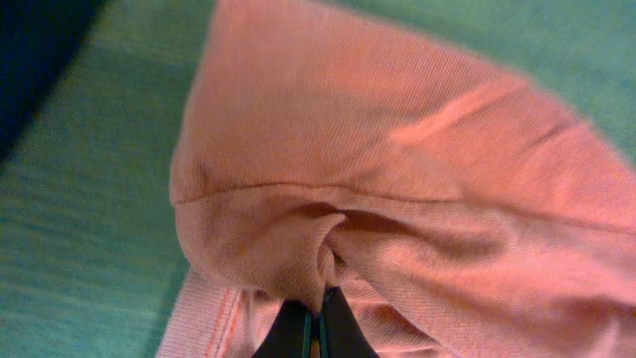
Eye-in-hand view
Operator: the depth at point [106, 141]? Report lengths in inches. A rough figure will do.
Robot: 5 in
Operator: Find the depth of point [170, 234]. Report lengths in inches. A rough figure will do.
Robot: 5 in
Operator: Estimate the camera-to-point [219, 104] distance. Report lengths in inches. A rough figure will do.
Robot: 5 in
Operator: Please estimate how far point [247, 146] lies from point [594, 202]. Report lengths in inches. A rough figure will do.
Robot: 6 in
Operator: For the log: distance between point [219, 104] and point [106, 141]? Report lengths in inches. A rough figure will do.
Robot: 2 in
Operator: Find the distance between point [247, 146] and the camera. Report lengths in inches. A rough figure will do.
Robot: 5 in
